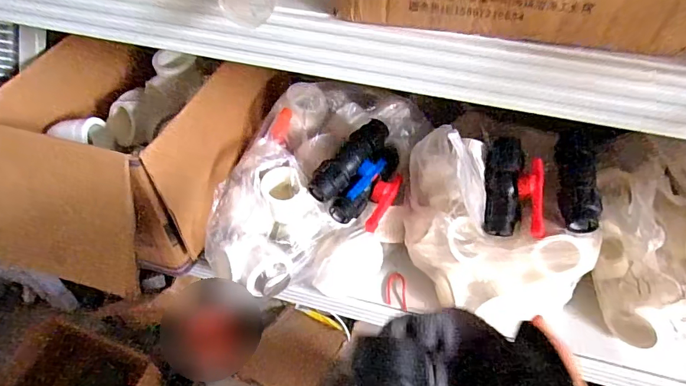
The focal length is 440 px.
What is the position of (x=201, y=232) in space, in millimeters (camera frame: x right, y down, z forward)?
(-192, 54, 591)

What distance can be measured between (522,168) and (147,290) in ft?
2.034

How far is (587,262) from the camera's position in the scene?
56.7cm

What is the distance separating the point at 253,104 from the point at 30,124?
0.299 meters

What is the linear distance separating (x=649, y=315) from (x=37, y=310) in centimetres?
92.3

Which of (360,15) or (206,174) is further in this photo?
(206,174)

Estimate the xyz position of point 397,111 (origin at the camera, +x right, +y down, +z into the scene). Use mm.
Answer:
(89, -133, 716)

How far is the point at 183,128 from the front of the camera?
1.755ft

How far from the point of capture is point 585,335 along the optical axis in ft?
2.025

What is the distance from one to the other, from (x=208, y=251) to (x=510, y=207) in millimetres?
415

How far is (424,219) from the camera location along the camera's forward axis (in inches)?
23.84

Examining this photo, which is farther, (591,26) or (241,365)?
(241,365)

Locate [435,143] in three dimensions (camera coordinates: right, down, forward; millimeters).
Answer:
(113, -61, 532)

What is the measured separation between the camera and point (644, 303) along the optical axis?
546 millimetres

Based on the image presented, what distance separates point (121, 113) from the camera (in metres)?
0.633

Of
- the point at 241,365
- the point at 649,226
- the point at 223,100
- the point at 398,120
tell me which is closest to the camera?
the point at 649,226

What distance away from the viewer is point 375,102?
728 mm

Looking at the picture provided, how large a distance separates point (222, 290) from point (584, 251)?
0.616m

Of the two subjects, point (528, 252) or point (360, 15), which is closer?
point (360, 15)

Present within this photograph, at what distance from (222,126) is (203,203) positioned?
113mm

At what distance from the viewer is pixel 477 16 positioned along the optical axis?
11.89 inches

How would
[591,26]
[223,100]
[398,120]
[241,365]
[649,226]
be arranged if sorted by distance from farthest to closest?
1. [241,365]
2. [398,120]
3. [223,100]
4. [649,226]
5. [591,26]

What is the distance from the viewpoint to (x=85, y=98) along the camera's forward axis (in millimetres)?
652
